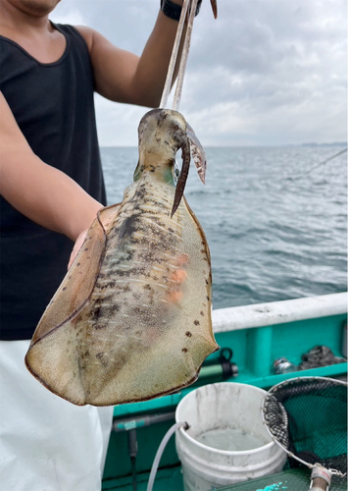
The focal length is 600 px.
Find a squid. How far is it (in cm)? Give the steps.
Position in the image: (134, 286)
Edge pixels: (96, 404), (181, 115)
Apparent size = √((181 - 96)² + (404 - 115)²) = 301 px
Actual size ≈ 37.0 cm
Depth = focal length × actual size / apparent size = 600 × 37.0 / 301 = 73.8 cm
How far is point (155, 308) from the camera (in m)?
0.733
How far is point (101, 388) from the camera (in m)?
0.716
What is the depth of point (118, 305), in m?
0.729
